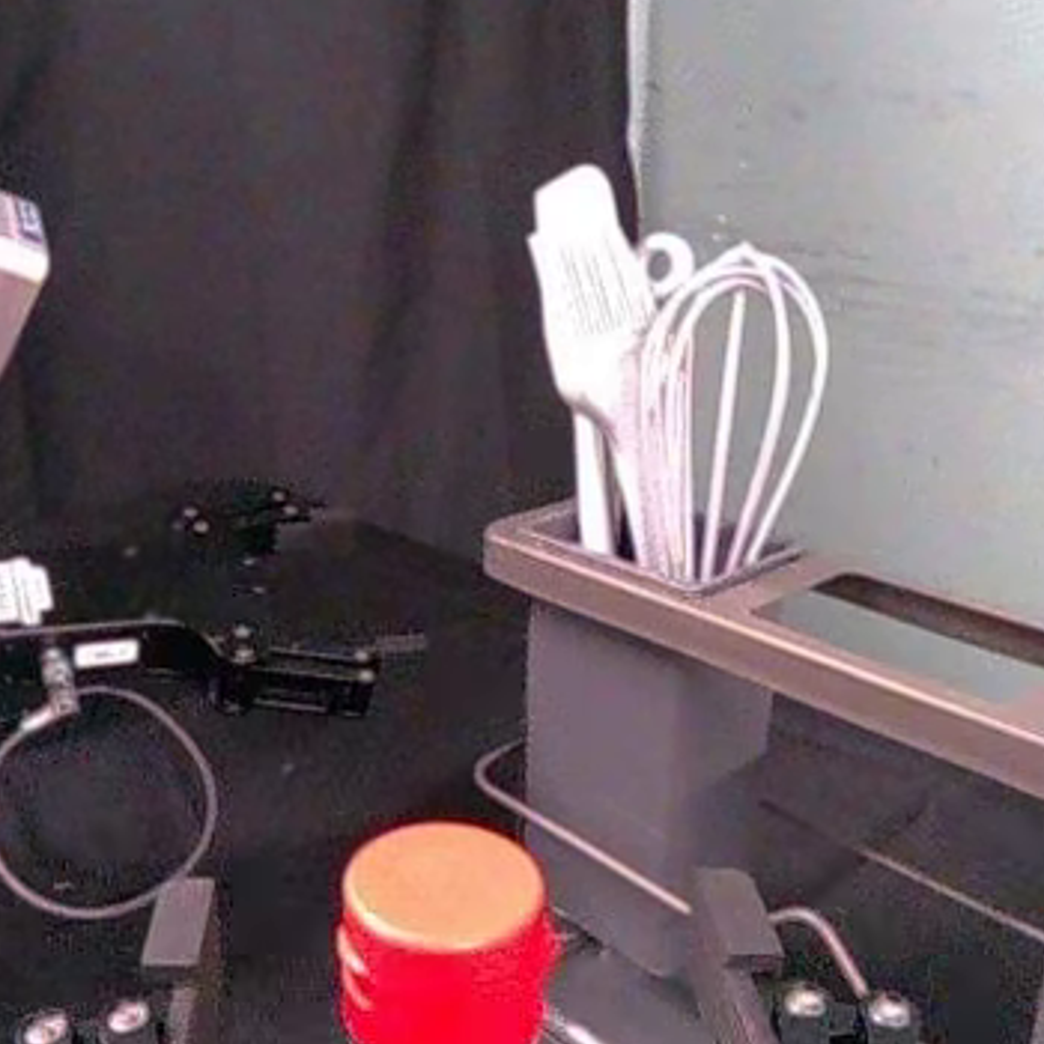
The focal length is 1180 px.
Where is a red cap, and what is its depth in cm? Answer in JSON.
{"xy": [445, 941], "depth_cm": 15.3}
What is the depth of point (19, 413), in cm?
79.8
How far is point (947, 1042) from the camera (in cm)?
36.2
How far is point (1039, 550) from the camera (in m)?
0.763
